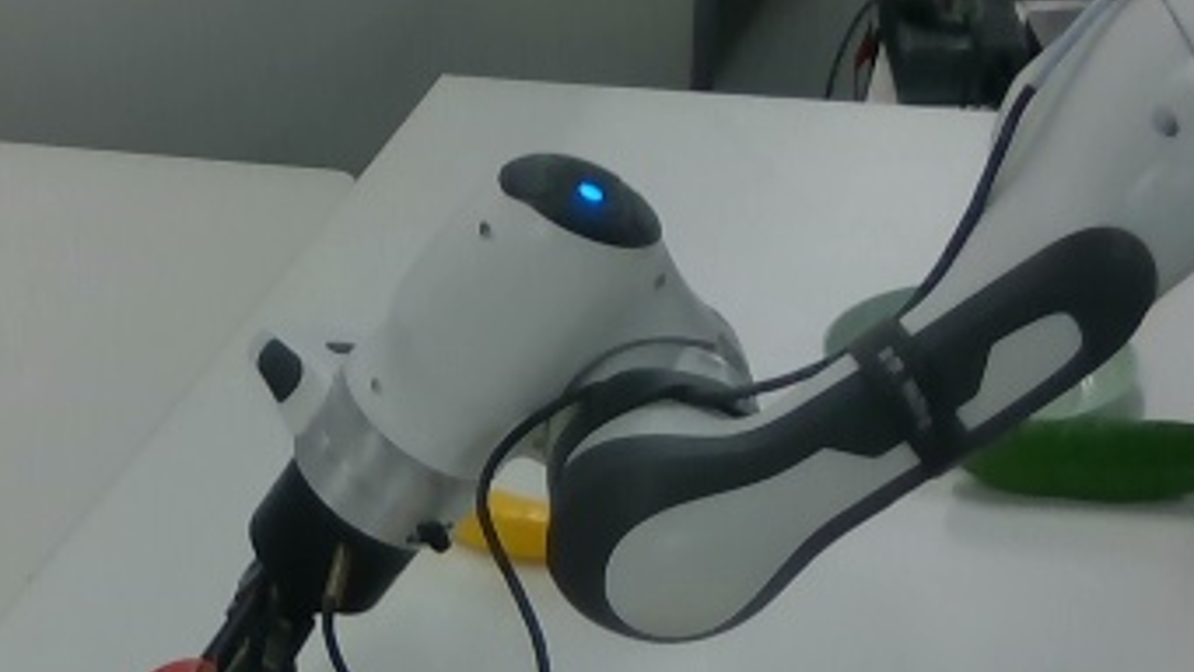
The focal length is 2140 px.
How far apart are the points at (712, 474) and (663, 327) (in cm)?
9.7
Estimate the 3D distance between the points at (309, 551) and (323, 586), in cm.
1.9
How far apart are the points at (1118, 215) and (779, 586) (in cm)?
19.3
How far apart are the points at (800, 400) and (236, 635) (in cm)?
30.4
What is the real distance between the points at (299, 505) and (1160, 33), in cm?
40.5
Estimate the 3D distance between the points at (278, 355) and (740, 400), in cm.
21.6
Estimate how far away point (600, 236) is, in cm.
87.1
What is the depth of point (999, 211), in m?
0.834
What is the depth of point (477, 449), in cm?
93.4
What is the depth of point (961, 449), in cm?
85.3
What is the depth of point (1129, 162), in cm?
81.9
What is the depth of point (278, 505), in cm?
98.8
